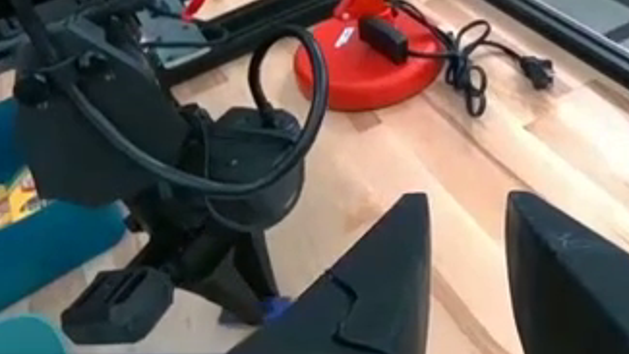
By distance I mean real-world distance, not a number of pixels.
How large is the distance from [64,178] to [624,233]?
1.097ft

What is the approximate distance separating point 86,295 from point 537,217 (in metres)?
0.315

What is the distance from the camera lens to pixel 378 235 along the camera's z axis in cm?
8.9

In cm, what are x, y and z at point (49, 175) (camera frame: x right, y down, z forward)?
(-10.6, -0.2, 27.9)

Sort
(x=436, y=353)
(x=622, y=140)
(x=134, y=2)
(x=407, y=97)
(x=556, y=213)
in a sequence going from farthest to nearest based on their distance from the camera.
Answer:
(x=407, y=97)
(x=622, y=140)
(x=436, y=353)
(x=134, y=2)
(x=556, y=213)

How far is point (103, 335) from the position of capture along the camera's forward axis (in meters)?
0.332

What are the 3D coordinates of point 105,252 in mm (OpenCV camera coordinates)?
(-159, 57, 531)

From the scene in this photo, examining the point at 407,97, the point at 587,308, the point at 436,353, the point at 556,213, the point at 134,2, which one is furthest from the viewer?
the point at 407,97

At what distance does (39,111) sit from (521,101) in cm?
38.4

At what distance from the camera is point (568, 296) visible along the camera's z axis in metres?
0.075

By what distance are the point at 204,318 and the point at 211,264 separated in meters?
0.092

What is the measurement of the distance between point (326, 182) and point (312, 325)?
1.484 ft

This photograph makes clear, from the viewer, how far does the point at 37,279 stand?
1.692ft

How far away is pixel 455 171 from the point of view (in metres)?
0.488

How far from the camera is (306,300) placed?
72 mm

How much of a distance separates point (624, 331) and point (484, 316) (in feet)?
1.141

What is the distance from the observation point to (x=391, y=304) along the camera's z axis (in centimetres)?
6.9

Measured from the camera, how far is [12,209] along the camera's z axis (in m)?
0.552

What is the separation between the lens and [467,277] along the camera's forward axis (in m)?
0.416

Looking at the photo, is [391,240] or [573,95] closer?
[391,240]

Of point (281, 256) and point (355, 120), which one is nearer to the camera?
point (281, 256)

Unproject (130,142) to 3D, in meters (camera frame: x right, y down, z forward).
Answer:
(-0.075, -0.015, 0.280)

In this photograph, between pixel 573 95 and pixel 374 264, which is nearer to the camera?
pixel 374 264
